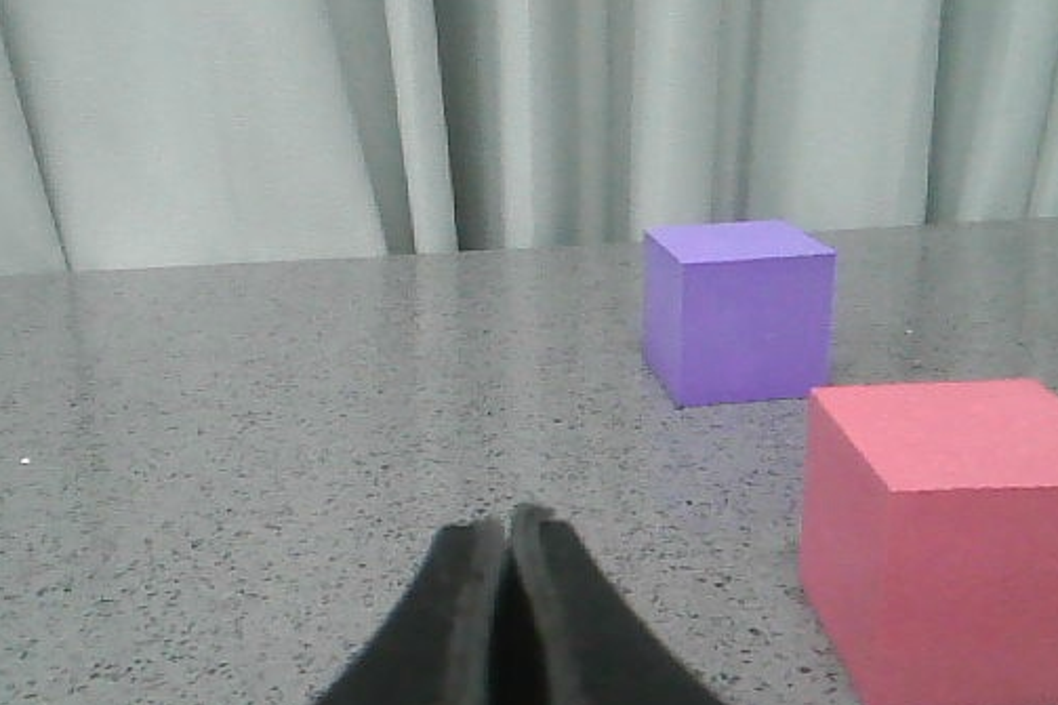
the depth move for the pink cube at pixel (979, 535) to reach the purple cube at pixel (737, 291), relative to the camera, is farther
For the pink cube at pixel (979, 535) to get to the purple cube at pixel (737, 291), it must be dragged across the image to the left.
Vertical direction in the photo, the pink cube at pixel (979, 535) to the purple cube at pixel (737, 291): up.
